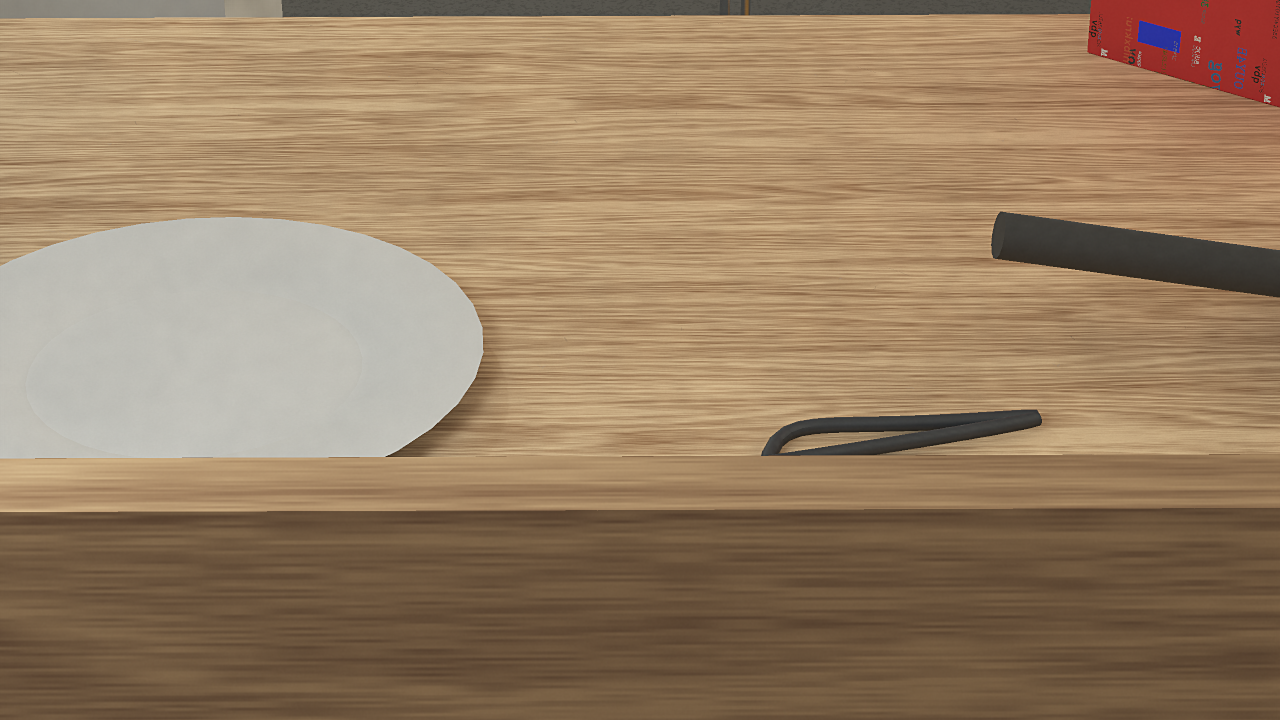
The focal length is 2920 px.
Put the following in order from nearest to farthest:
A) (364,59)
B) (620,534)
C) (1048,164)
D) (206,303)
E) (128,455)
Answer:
(620,534), (128,455), (206,303), (1048,164), (364,59)

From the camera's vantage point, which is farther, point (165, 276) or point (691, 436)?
point (165, 276)

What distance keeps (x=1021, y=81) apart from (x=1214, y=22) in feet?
0.358

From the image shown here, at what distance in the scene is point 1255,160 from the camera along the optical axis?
152.9cm

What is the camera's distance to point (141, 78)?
5.331 ft

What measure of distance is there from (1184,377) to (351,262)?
40.0cm

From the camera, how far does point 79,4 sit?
8.509 ft

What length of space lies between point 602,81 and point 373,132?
0.452 ft

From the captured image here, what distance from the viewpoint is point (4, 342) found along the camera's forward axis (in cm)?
135.1

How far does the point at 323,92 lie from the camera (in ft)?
5.275

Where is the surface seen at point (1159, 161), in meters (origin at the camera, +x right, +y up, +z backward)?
(0.272, 0.104, -1.529)

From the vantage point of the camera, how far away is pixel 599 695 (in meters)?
0.598

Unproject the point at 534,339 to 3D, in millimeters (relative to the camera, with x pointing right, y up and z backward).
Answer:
(-49, 10, -1369)

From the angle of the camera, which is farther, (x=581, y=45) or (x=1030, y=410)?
(x=581, y=45)

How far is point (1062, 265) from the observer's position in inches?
51.89

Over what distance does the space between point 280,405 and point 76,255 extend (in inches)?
6.68

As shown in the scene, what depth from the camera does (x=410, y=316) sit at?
1.366m
